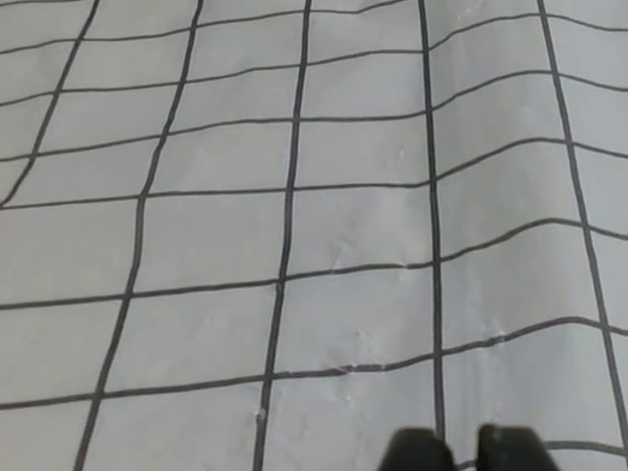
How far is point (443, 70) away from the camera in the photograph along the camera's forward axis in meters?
0.398

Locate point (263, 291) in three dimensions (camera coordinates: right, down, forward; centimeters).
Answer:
(-1.5, 1.7, 33.1)

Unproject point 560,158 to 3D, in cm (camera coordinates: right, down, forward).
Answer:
(7.8, -2.5, 34.0)

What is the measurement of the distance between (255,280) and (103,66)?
15.3 centimetres

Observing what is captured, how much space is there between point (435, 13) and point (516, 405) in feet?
0.657

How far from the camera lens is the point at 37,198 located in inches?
15.20

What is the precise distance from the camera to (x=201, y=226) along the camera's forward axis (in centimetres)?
35.9

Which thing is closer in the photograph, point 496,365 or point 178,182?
point 496,365

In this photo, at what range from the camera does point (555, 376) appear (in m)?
0.281

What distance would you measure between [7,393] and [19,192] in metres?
0.093

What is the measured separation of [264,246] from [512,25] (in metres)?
0.134

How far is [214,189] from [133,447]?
106mm

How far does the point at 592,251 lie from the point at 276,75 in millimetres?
159

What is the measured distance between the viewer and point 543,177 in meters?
0.333

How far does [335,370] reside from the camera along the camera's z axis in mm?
302

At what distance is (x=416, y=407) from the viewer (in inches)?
11.25

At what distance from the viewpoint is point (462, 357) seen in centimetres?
29.4

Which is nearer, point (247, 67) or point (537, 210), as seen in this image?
point (537, 210)

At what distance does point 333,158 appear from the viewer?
1.227ft

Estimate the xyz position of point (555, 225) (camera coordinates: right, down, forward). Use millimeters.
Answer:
(71, -3, 316)

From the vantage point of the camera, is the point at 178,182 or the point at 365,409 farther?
the point at 178,182
